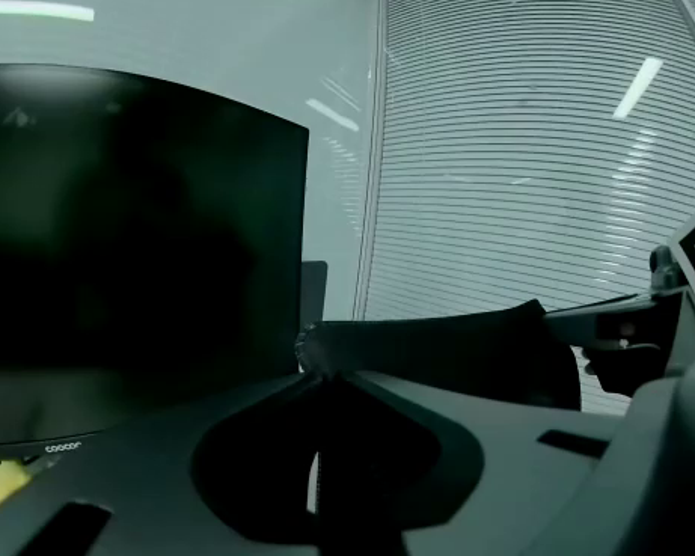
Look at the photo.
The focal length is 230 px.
point column 201, row 140 vs point column 398, row 205 closest: point column 201, row 140
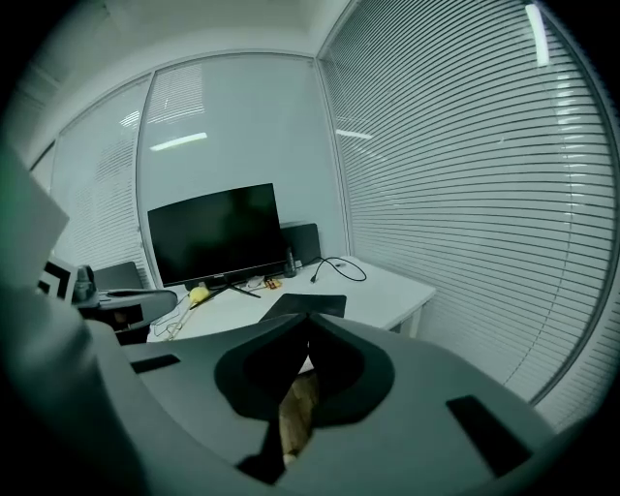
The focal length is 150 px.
point column 397, row 123 vs point column 308, row 232 closest: point column 397, row 123
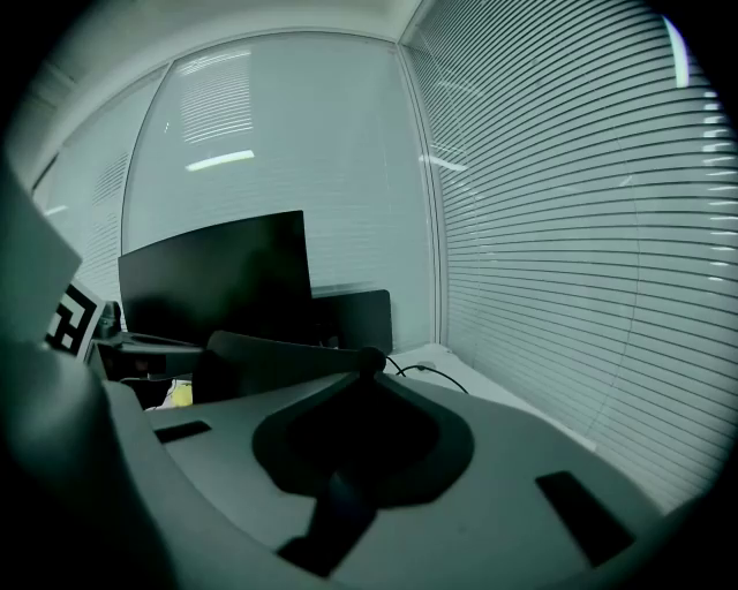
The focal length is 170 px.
point column 465, row 218 vs point column 406, row 325 closest: point column 465, row 218
